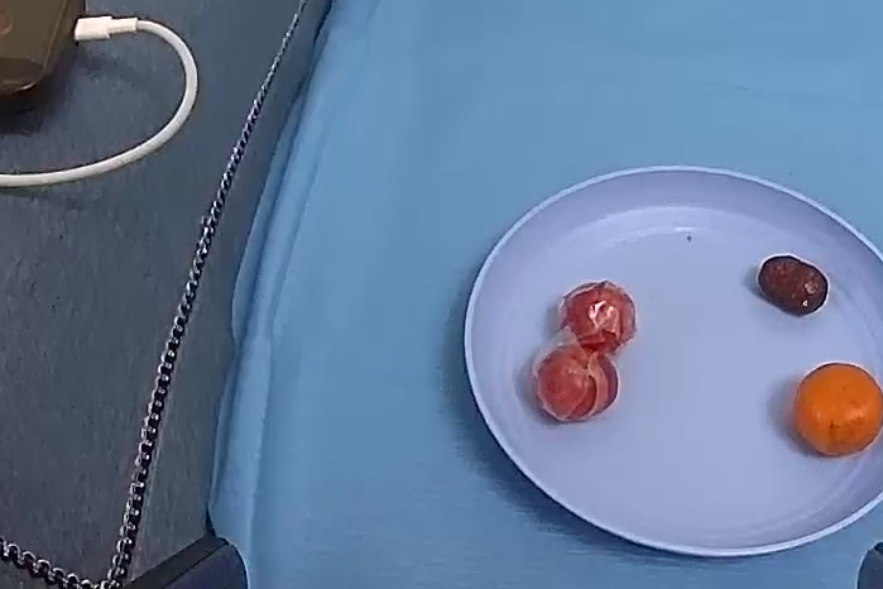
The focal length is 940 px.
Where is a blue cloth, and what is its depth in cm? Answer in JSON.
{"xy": [714, 85], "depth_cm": 51.8}
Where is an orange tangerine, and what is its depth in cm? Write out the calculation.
Position in the image: (840, 410)
Edges: (838, 363), (838, 456)
Apparent span = 456 - 363 = 93 px
True span ~ 3.7 cm
Distance = focal length * true span / apparent span = 940 * 3.7 / 93 = 37.4 cm
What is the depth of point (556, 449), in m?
0.37
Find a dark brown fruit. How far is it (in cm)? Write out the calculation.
Position in the image: (792, 283)
Edges: (757, 268), (825, 301)
Apparent span = sqrt((825 - 757)**2 + (301 - 268)**2) = 76 px
True span ~ 3.4 cm
Distance = focal length * true span / apparent span = 940 * 3.4 / 76 = 42.1 cm
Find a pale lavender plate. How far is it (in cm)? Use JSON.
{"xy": [701, 515], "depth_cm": 35.3}
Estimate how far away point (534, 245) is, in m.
0.42
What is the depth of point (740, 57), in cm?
53.5
